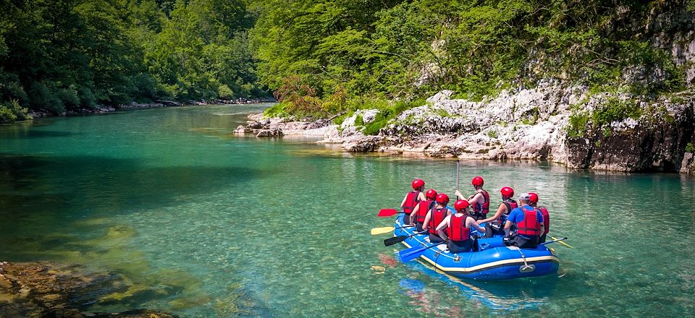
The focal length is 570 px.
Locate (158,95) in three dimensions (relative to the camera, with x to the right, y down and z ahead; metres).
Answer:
(-26.24, -8.78, 78.31)

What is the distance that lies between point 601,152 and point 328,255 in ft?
48.7

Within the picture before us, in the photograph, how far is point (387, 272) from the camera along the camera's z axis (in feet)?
35.0

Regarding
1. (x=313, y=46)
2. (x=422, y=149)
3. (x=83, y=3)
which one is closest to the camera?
(x=422, y=149)

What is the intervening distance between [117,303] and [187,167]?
48.1 feet

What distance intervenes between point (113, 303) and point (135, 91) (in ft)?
224

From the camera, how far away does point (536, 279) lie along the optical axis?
1005 cm

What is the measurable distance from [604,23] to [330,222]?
695 inches

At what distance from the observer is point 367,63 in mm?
38688

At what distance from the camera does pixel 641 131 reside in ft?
69.3

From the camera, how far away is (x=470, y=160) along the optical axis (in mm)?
24938

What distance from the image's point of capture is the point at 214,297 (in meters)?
9.34

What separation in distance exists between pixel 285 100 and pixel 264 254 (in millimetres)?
32078

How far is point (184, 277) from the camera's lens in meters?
10.2

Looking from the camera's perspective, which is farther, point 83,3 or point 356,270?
point 83,3

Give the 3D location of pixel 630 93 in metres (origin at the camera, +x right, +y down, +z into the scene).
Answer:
(11.15, -2.58, 22.22)

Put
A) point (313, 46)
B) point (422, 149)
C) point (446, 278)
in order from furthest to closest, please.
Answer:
point (313, 46) > point (422, 149) > point (446, 278)

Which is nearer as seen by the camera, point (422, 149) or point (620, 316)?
point (620, 316)

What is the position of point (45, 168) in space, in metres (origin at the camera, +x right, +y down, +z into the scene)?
(-11.97, 0.39, 22.44)

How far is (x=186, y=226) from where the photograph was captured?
13.8m

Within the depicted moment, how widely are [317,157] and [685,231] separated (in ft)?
51.9

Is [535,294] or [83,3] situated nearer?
[535,294]

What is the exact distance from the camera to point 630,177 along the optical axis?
67.4 feet
